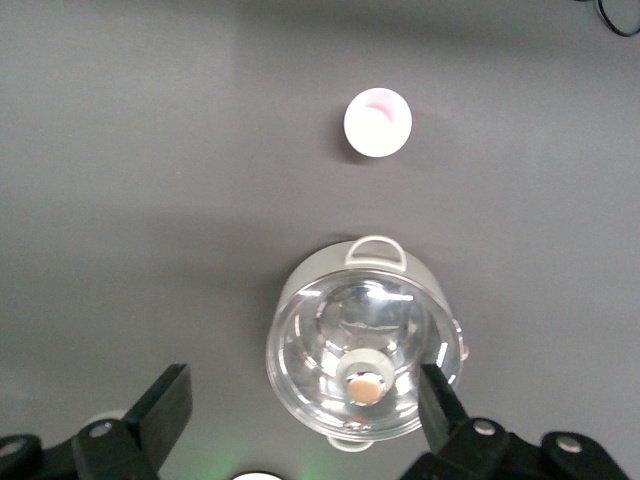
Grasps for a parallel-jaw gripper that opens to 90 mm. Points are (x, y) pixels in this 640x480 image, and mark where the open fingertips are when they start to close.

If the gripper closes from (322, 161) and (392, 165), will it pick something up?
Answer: No

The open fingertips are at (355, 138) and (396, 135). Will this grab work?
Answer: No

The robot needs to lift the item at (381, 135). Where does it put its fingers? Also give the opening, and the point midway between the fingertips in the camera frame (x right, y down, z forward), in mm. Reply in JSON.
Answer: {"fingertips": [[364, 89], [376, 159]], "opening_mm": 89, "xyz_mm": [61, -149, 496]}

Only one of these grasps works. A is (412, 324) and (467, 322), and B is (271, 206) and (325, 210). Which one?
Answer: A

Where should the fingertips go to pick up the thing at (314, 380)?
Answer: [[390, 372], [419, 423]]

